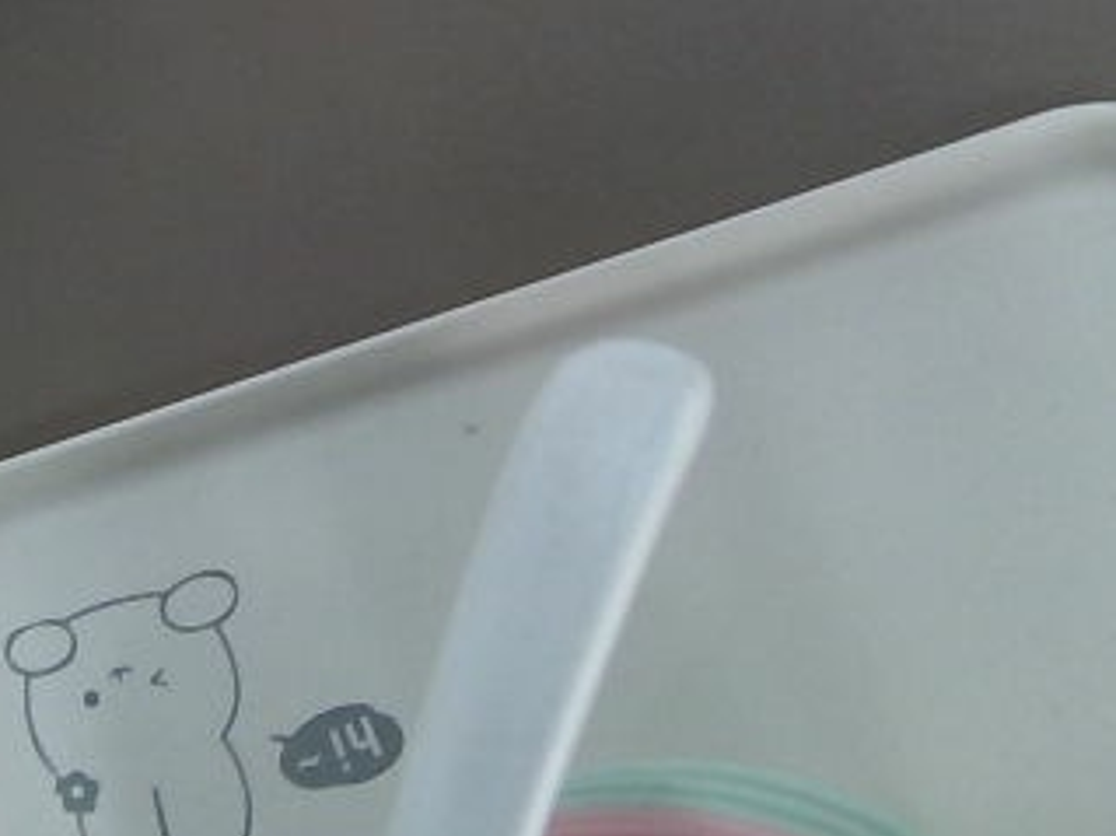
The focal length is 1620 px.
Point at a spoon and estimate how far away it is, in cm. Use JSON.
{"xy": [617, 418], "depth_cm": 32.1}
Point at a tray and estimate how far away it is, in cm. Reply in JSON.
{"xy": [1044, 557], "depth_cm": 29.7}
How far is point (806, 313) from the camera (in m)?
0.318
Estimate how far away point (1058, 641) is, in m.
0.295
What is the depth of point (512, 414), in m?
0.337
